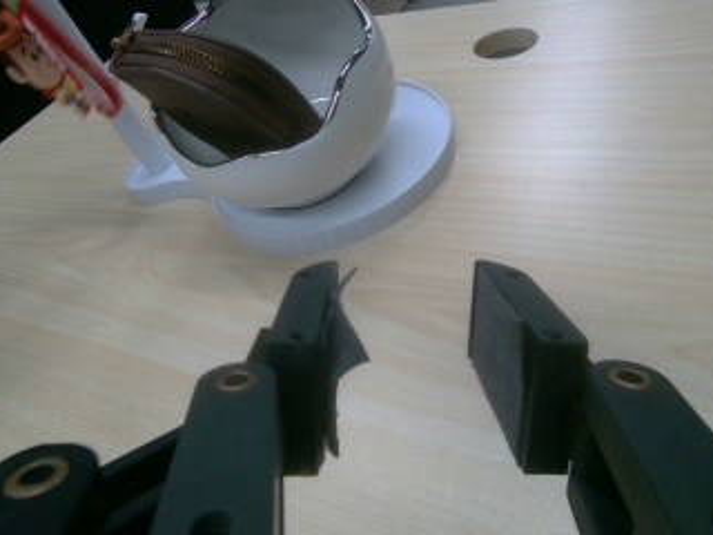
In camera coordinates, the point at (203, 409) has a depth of 6.4 cm.
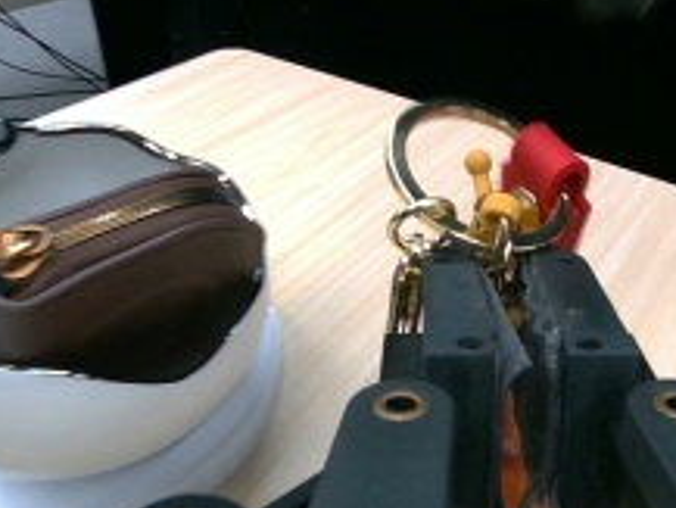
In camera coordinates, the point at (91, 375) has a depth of 20.5 cm.
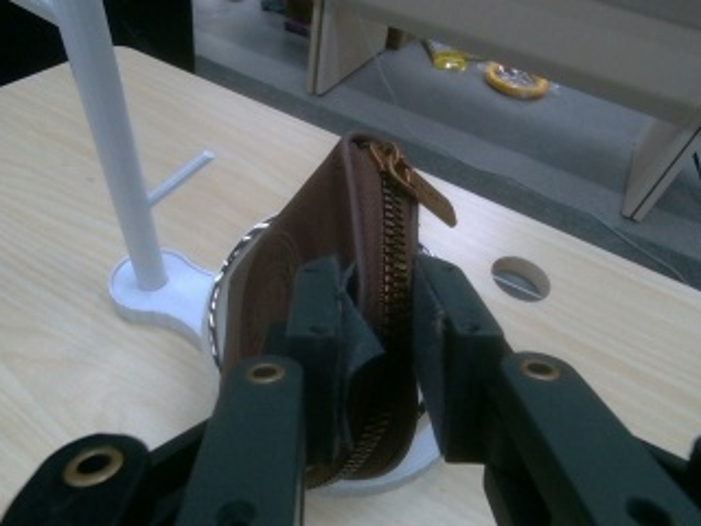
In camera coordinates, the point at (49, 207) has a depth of 37.8 cm.
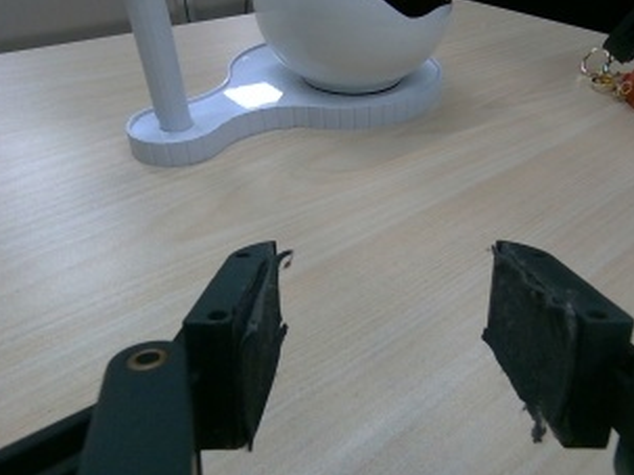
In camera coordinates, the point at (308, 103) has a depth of 30.2 cm.
